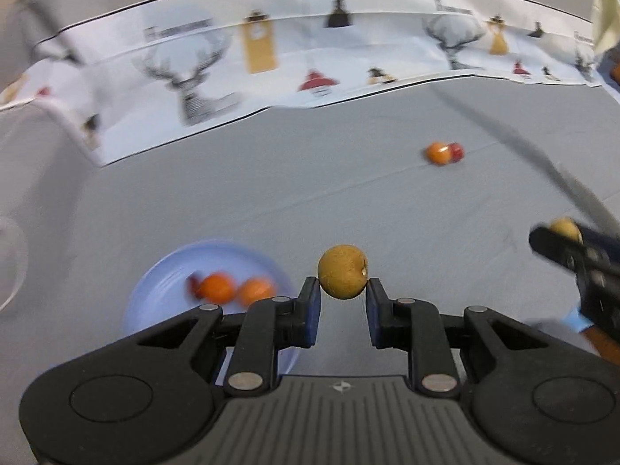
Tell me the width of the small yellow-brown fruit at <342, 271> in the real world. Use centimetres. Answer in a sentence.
Width-wise, the small yellow-brown fruit at <342, 271> comes in at 2.3 cm.
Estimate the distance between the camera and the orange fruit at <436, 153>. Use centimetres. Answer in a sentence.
Measured from the camera, the orange fruit at <436, 153> is 50.6 cm away.
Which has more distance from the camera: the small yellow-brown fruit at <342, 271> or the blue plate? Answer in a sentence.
Comparing the small yellow-brown fruit at <342, 271> and the blue plate, the more distant object is the blue plate.
